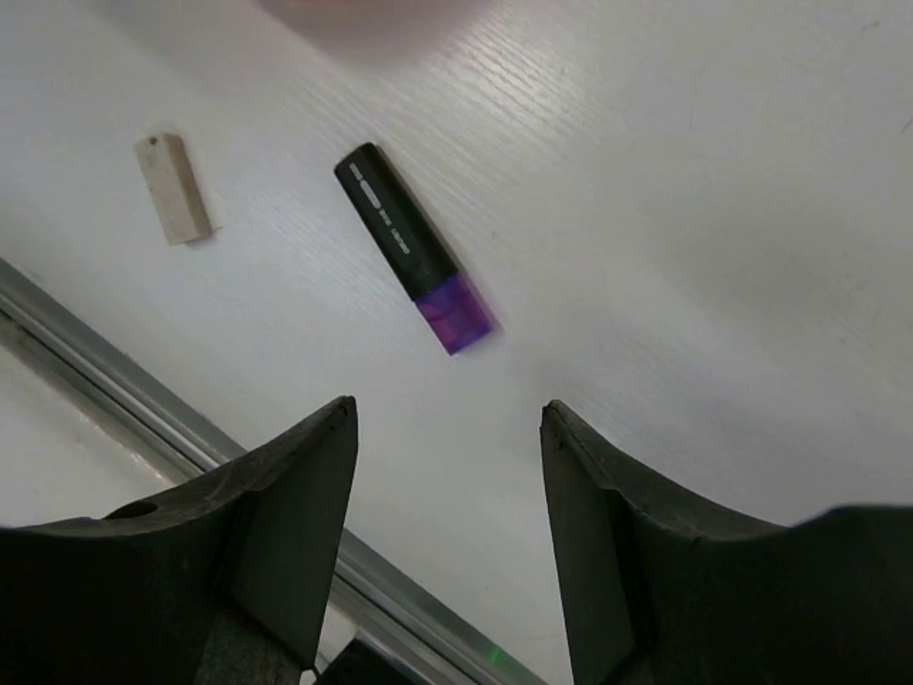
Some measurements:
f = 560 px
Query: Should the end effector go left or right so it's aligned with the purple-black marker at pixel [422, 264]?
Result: left
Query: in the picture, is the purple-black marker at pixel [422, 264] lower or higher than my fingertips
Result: higher
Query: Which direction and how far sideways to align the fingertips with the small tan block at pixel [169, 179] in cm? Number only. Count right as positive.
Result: -14.9
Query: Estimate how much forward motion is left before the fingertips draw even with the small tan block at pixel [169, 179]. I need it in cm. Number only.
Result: 16.3
